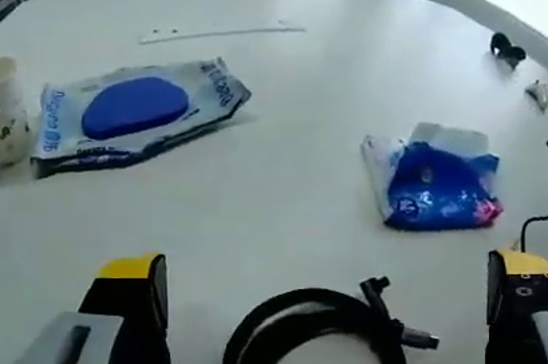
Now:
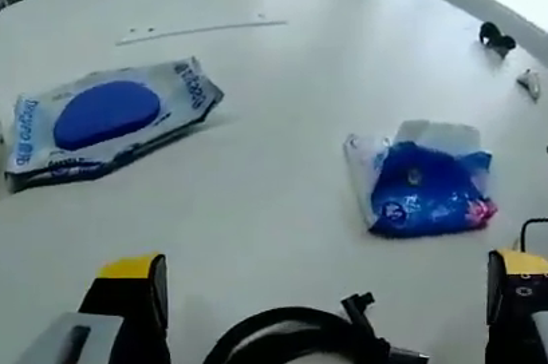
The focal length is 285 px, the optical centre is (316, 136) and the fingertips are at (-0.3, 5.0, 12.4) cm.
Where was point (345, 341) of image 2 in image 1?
[361, 323]
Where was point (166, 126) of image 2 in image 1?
[195, 121]
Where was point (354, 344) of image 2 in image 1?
[370, 326]
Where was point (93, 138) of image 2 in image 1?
[122, 129]
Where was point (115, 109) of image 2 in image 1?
[144, 103]
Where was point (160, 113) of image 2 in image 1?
[188, 108]
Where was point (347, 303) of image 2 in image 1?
[365, 285]
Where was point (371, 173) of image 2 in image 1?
[387, 170]
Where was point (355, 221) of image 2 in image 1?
[371, 214]
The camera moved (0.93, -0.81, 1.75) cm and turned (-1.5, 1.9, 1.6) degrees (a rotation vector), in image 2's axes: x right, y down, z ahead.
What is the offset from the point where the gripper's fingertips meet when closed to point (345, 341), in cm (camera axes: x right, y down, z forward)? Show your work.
In image 1: (361, 323)
Lens distortion: too large to triangulate
Depth by eye ~ 13.1 cm
Right of the camera ~ 1.6 cm
Down from the camera ~ 11.7 cm
Offset = (right, down, depth) - fingertips = (1.6, 11.7, 13.1) - (-0.3, 5.0, 12.4) = (1.9, 6.7, 0.7) cm
Would the fingertips close on that exact spot? no
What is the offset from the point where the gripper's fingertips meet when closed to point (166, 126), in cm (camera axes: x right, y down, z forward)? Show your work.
In image 1: (195, 121)
Lens distortion: too large to triangulate
Depth by eye ~ 21.6 cm
Right of the camera ~ -12.6 cm
Down from the camera ~ -0.9 cm
Offset = (right, down, depth) - fingertips = (-12.6, -0.9, 21.6) - (-0.3, 5.0, 12.4) = (-12.3, -5.9, 9.2) cm
Would the fingertips close on that exact spot? no
